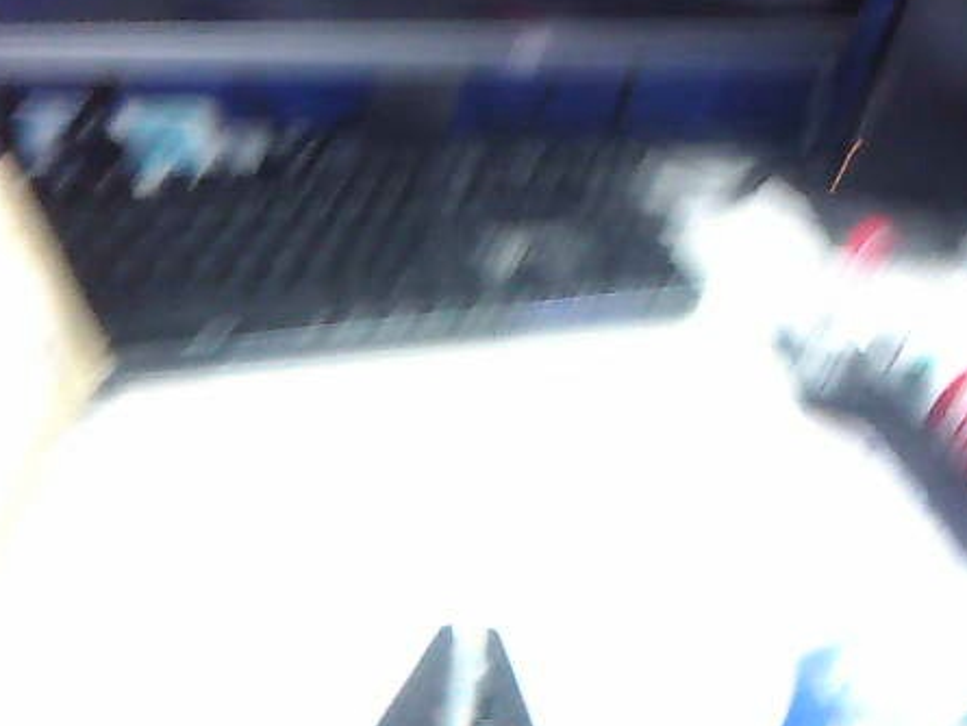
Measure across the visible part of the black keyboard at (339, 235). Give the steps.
Physical size ≈ 33.5 cm
Endpoints: (71, 262), (640, 206)
Size in pixels = sqrt((640 - 71)^2 + (262 - 206)^2) = 572 px
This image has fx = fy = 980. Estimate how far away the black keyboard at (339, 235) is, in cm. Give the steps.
Depth = focal length * physical size / size in pixels = 980 * 33.5 / 572 = 57.4 cm
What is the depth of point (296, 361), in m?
0.514
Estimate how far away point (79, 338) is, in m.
0.446
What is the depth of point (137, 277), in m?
0.479
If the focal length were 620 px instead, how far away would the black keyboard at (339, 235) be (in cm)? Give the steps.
Depth = focal length * physical size / size in pixels = 620 * 33.5 / 572 = 36.3 cm
